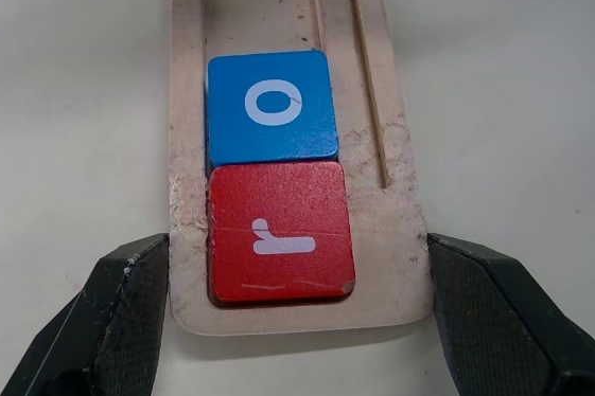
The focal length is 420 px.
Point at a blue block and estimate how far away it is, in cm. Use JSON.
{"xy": [269, 100], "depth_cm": 10.5}
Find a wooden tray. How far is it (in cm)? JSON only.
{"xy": [231, 6], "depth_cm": 12.4}
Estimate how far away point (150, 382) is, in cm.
8.5
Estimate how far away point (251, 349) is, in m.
0.098
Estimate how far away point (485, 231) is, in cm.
10.3
